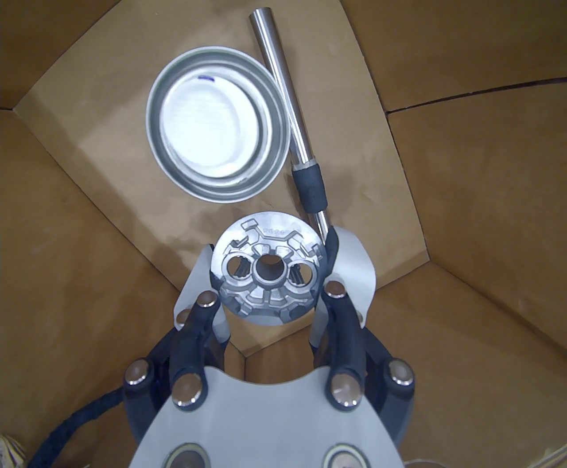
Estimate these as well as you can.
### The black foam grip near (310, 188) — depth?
15.6 cm

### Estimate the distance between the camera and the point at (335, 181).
17.5 cm

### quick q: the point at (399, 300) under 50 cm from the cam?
Yep

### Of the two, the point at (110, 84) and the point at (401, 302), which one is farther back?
The point at (401, 302)

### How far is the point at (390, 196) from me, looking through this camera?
18.4 cm

